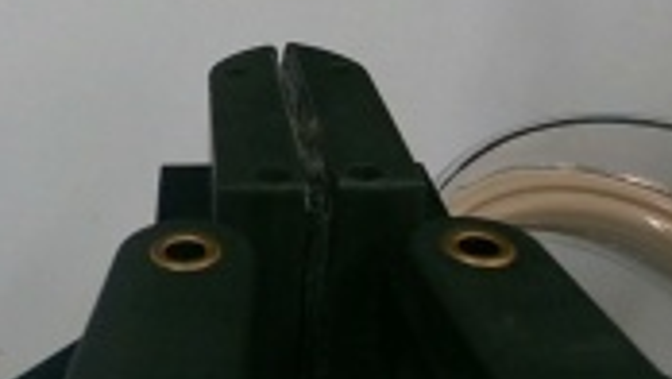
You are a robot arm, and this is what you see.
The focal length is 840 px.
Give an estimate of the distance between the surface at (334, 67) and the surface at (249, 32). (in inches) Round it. 7
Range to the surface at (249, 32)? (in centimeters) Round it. 29
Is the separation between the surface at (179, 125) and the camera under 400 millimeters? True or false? True.
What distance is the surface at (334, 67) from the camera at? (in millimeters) 113
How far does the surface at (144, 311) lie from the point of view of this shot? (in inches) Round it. 3
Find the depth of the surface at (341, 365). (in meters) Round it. 0.09
